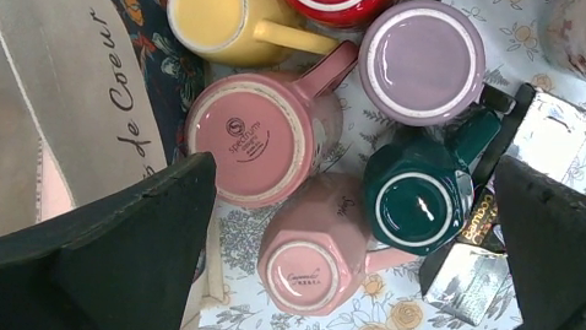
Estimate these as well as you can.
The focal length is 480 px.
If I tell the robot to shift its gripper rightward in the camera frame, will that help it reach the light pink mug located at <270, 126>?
no
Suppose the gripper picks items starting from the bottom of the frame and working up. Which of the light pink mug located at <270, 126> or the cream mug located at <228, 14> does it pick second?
the cream mug
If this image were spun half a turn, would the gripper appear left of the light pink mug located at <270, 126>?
yes
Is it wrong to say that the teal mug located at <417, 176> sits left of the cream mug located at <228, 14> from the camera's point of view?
yes
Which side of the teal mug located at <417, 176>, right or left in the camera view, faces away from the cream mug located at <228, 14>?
right
